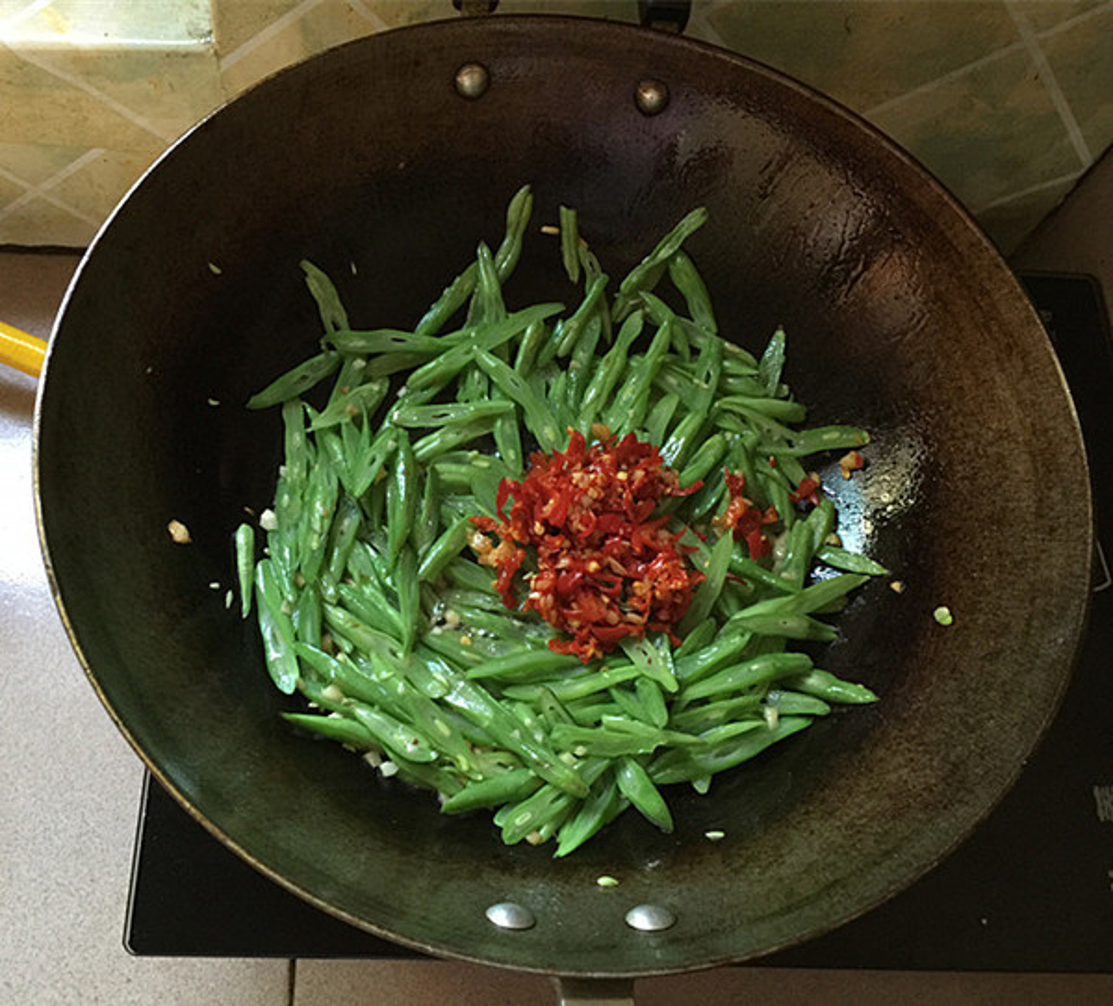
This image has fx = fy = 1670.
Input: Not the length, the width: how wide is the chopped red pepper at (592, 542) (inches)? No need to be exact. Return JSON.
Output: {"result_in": 3}
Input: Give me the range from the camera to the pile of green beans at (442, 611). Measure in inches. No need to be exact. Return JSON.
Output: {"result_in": 24}
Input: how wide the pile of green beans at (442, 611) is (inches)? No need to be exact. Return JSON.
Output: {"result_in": 9}
